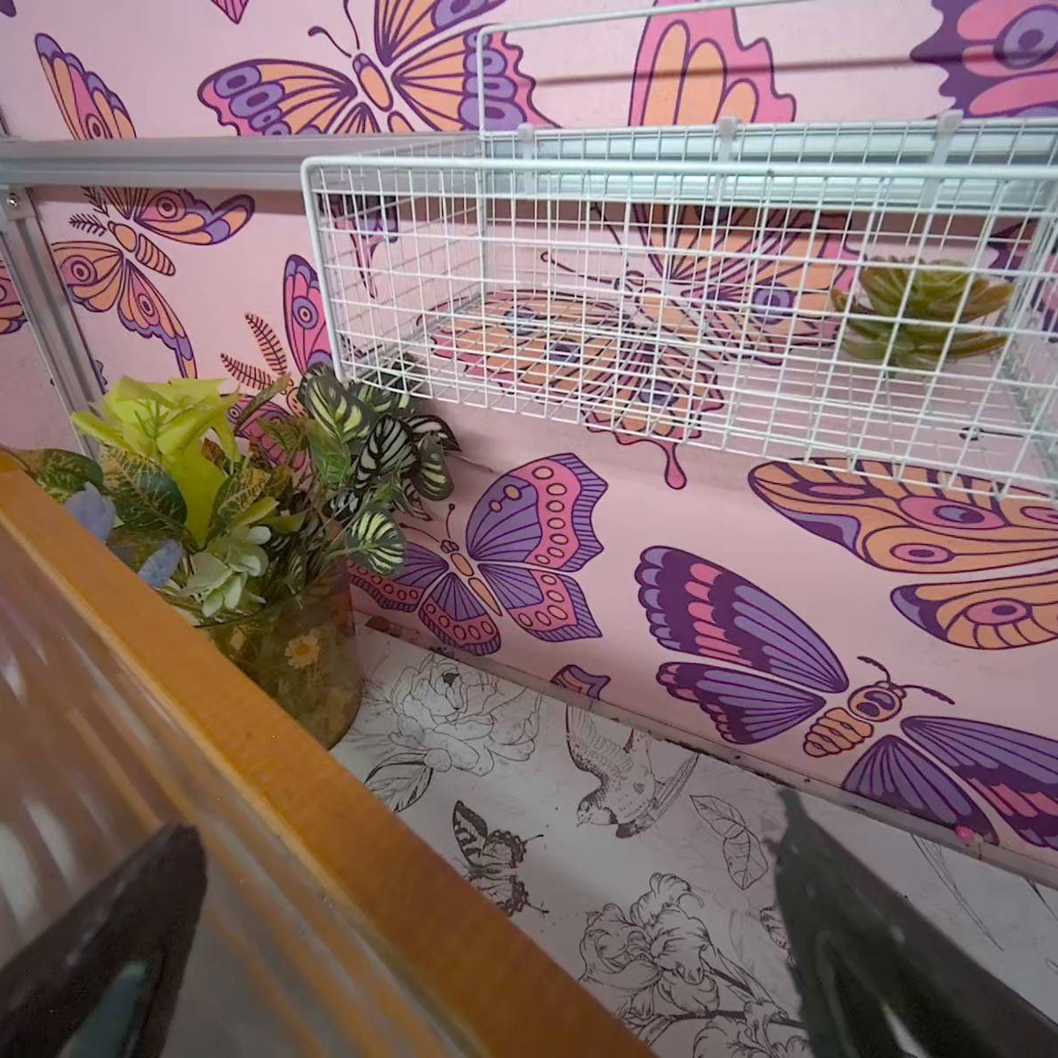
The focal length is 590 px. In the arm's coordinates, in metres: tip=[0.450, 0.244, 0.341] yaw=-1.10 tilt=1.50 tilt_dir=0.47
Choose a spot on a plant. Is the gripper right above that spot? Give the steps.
Plant: at (947, 295)
Spot straight below the gripper: (493, 976)
Error right in the image ≈ 0.188 m
Error up in the image ≈ 0.194 m
Image right, in the arm's axes = (cos(yaw), sin(yaw)) = (cos(-1.10), sin(-1.10)) = (0.454, -0.891)
Image up, in the arm's axes = (-sin(yaw), cos(yaw)) = (0.891, 0.454)
Move = error right · image right + error up · image up = 0.188 · (0.454, -0.891) + 0.194 · (0.891, 0.454) = (0.258, -0.079) m
Target = tip + move = (0.450, 0.244) + (0.258, -0.079) = (0.708, 0.165) m
Length of the move = √(0.258² + (-0.079)²) = 0.270 m
Lined up (within 0.02 m)? 0.270 ≥ 0.02, so no
